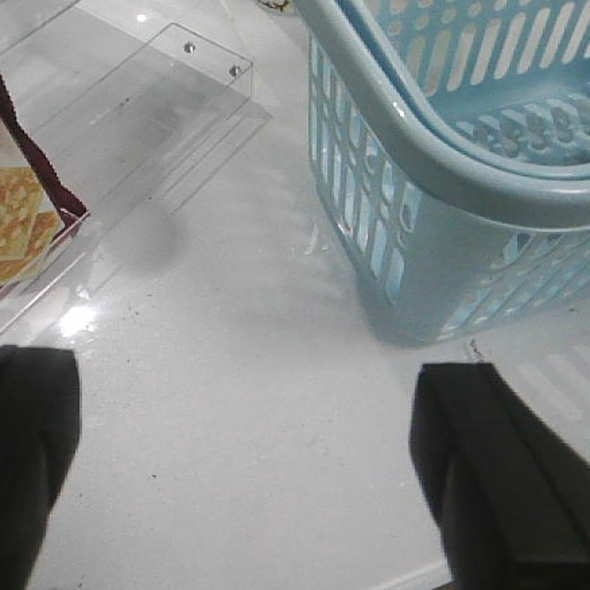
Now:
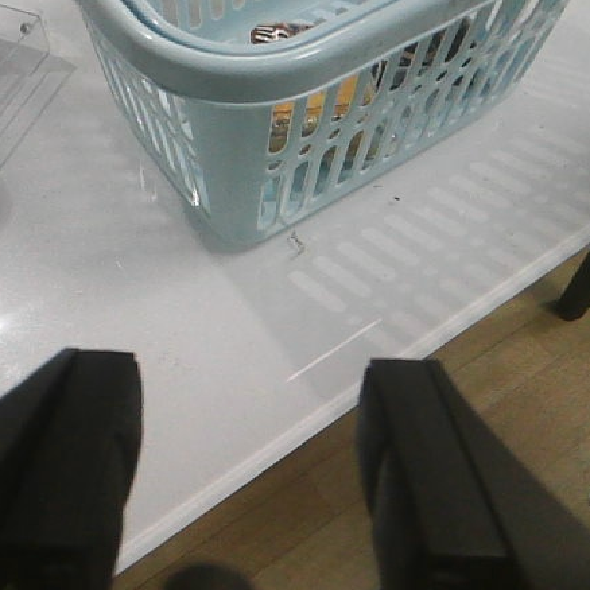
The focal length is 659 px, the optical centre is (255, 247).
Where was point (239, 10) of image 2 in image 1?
[452, 89]
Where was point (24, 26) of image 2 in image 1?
[235, 69]
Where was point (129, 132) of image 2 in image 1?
[315, 194]
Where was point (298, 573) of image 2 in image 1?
out of view
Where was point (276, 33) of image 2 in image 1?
[499, 128]
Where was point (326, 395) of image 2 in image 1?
hidden
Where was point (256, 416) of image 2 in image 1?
[403, 536]
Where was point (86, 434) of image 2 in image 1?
on the gripper
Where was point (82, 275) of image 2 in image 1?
[246, 332]
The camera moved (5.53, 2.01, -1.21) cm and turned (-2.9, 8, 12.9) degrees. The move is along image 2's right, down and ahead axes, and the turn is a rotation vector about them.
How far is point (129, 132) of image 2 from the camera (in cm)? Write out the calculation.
In image 1: (315, 194)
Lens distortion: small
Without the rotation = (315, 194) rotated by (2.9, -8, -12.9) degrees = (206, 159)
Disparity in x = 206 - 129 = 77 px
Pixels from centre = 206 - 255 = -49 px
Depth = (focal length · move right - pixels from centre · move ahead) / disparity = (659 · 5.53 - (-49) · (-1.21)) / 77 = (3644.27 - 59.29) / 77 = 3584.98 / 77 = 46.6 cm
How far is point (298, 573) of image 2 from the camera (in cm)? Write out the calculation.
In image 1: out of view, so can't triangulate
Estimated depth ≈ 103.1 cm
